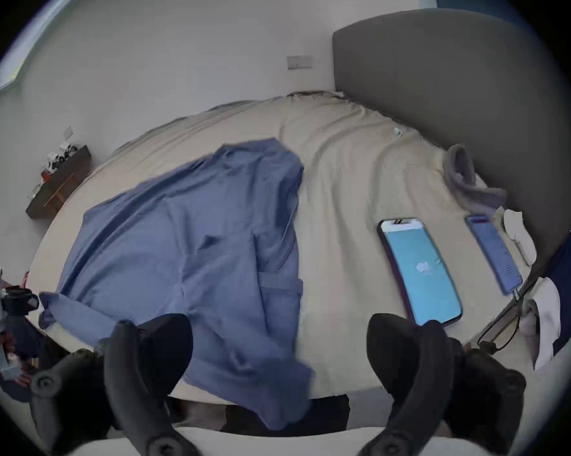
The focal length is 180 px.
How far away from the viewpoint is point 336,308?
0.580 feet

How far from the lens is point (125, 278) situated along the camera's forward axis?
211mm

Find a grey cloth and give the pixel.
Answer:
[465, 181]

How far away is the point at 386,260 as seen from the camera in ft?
0.684

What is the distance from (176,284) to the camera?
0.198 metres

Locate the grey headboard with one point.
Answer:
[471, 97]

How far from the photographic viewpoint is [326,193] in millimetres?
300

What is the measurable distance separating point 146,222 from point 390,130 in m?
0.744

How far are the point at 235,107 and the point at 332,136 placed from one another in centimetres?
86.1

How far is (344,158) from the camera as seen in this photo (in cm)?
37.7

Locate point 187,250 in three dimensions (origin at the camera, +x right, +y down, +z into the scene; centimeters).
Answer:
(-13.9, 3.1, 23.7)

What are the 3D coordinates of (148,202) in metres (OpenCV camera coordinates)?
(-0.306, -0.060, 0.336)

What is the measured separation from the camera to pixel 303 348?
0.153 metres

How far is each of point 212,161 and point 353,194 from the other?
1.016ft

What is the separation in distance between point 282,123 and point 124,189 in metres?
0.594

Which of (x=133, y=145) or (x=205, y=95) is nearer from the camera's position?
(x=133, y=145)

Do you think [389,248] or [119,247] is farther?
[119,247]

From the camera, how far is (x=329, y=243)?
0.233 metres

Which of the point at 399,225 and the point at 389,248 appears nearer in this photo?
the point at 389,248
